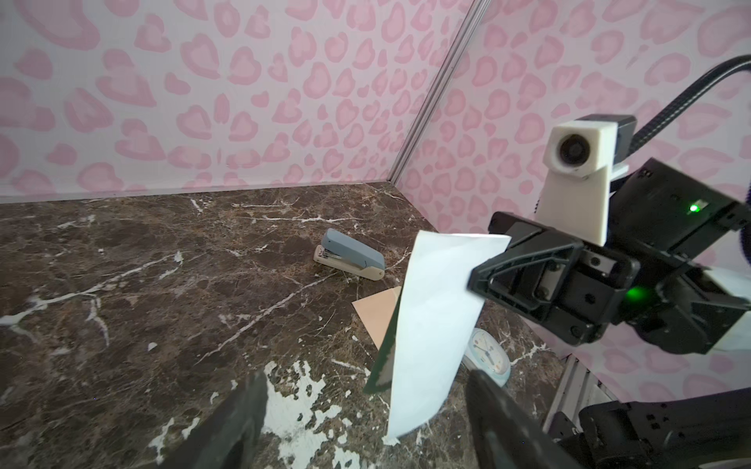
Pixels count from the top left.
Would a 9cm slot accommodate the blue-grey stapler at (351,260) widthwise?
yes
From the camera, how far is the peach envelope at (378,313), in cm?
That's 51.7cm.
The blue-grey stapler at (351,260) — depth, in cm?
I'd say 54.2cm.
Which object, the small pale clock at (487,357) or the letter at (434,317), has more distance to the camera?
That would be the small pale clock.
